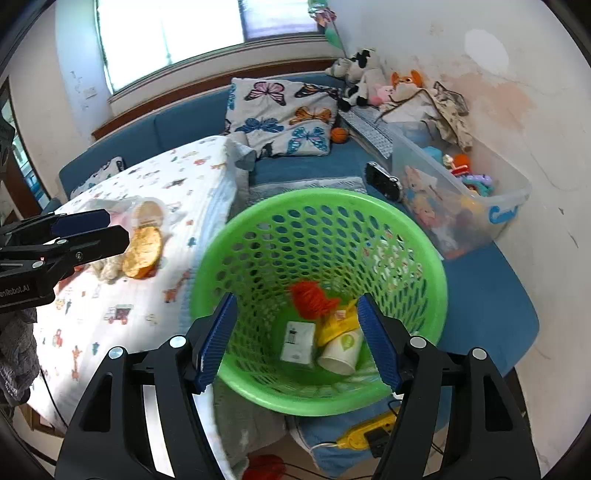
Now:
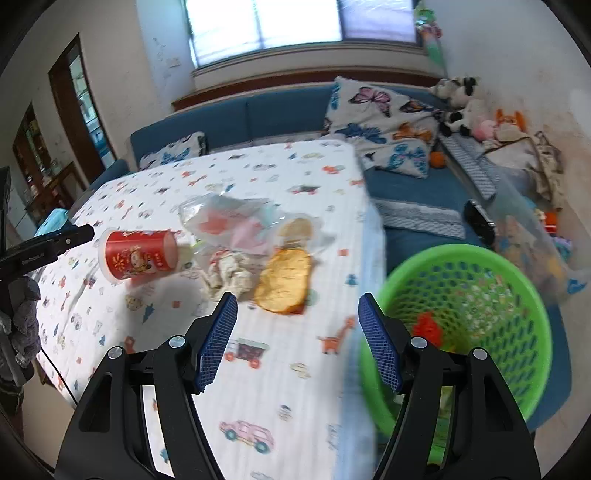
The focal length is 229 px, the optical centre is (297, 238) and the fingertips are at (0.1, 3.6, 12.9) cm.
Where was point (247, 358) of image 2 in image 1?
[120, 318]
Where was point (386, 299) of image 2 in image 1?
[214, 249]
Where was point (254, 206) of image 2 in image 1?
[127, 204]
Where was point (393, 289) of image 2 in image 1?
[222, 241]
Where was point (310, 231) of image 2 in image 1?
[161, 211]
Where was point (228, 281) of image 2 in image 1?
[105, 260]
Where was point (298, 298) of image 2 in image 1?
[149, 263]
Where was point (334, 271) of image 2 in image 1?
[180, 238]
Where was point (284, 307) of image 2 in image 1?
[137, 270]
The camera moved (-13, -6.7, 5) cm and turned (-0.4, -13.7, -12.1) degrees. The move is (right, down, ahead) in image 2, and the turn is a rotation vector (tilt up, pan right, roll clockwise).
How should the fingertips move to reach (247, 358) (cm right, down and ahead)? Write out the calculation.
Same point in image 1: (120, 318)
Lens distortion: noticeable, but triangulation still works here
Without the rotation = (120, 318) rotated by (0.4, 13.7, 12.1) degrees = (185, 277)
Disparity in y = 277 - 358 = -81 px
Pixels from centre = 277 - 238 = 39 px
Depth = (focal length * move down - pixels from centre * move ahead) / disparity = (229 * (-6.7) - 39 * 5) / (-81) = (-1534.3 - 195) / (-81) = -1729.3 / (-81) = 21.3 cm
Right of the camera: about -5.2 cm
Down from the camera: about 12.8 cm
From the fingertips = (right, down, depth) - fingertips = (-5.2, 12.8, 21.3) - (0.1, 3.6, 12.9) = (-5.3, 9.2, 8.4) cm
Between the fingers? no
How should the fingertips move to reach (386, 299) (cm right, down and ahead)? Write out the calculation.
Same point in image 1: (214, 249)
Lens distortion: too large to triangulate
Depth: about 22.2 cm
Right of the camera: about 9.4 cm
Down from the camera: about 6.5 cm
From the fingertips = (right, down, depth) - fingertips = (9.4, 6.5, 22.2) - (0.1, 3.6, 12.9) = (9.3, 2.9, 9.3) cm
Between the fingers? no
